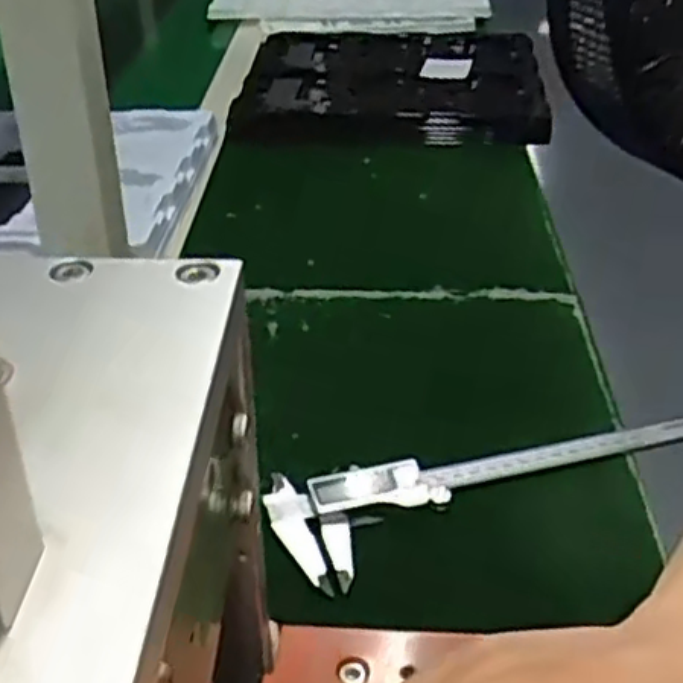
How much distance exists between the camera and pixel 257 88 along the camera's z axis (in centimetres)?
93.7

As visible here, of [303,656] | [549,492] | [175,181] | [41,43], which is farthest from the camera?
[175,181]

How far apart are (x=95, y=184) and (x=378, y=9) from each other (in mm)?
825

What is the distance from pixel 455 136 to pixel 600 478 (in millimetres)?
451

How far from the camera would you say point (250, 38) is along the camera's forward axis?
1134 mm

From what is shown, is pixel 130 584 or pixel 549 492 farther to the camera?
pixel 549 492

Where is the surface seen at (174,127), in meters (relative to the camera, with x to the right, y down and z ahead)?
(-0.155, -0.199, 0.831)

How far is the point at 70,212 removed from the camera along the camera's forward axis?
19.55 inches

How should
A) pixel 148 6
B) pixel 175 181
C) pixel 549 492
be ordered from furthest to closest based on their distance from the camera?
pixel 148 6 → pixel 175 181 → pixel 549 492

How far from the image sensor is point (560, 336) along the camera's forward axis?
649 millimetres

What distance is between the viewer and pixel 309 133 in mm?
882

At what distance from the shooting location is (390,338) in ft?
2.074

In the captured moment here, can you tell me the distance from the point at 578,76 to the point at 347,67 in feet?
1.432

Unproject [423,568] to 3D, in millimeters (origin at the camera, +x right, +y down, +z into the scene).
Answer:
(41, 114, 467)

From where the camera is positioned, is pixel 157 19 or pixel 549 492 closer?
pixel 549 492

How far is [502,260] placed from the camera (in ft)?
2.939

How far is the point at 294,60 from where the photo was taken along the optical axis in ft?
3.351

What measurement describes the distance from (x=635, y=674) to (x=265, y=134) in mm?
748

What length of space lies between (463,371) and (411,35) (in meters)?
0.623

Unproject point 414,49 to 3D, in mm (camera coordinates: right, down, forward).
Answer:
(86, -343, 1057)

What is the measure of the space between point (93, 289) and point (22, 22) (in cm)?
29.9

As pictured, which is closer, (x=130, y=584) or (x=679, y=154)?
(x=130, y=584)

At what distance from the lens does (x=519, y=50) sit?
1026 millimetres
